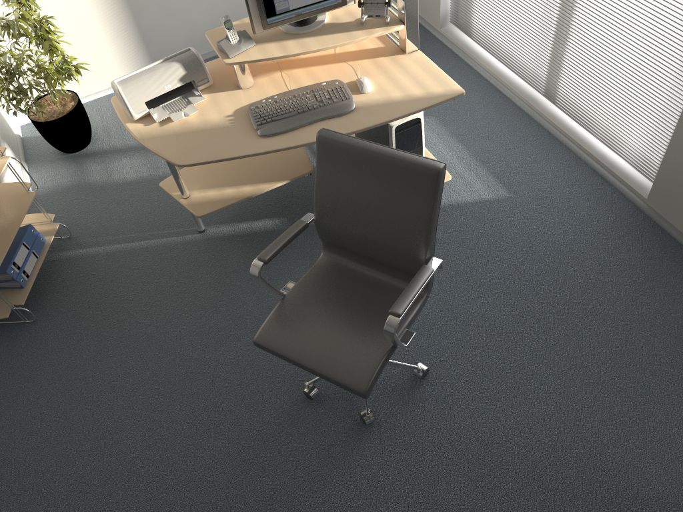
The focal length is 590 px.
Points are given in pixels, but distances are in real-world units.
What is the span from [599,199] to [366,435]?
177 centimetres

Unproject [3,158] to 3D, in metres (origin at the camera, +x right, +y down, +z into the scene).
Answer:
(-1.67, -0.48, 2.92)

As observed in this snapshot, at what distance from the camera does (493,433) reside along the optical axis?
241 cm

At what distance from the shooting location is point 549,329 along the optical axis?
268cm

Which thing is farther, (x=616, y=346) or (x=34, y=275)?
(x=34, y=275)

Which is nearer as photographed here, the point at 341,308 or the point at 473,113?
the point at 341,308

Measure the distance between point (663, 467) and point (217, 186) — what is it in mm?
2389

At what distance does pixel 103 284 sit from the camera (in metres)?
3.17

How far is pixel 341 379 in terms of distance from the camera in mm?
2054

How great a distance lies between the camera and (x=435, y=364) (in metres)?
2.64

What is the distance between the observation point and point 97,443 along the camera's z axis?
2.59 m

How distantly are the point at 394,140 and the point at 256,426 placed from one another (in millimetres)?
1498

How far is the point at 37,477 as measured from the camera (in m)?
2.53

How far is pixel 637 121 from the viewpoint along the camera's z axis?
2.95 meters

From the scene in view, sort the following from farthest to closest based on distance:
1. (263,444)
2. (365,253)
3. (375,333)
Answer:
(263,444) > (365,253) > (375,333)

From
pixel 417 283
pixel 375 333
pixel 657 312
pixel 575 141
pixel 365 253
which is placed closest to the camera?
pixel 417 283

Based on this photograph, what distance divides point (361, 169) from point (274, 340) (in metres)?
0.70

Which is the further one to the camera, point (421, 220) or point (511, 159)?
point (511, 159)

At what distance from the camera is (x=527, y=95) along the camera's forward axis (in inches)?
144

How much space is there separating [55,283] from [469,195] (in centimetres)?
232

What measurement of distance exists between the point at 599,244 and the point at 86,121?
3.18m

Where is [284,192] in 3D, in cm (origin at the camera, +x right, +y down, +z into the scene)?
(-33, -37, 345)

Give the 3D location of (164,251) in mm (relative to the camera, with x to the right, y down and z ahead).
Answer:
(-979, -28, 3269)
